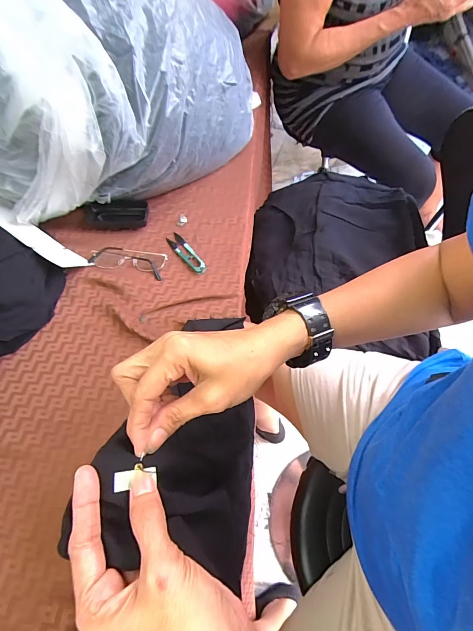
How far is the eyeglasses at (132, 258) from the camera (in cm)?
53.6
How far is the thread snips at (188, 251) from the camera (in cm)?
54.5
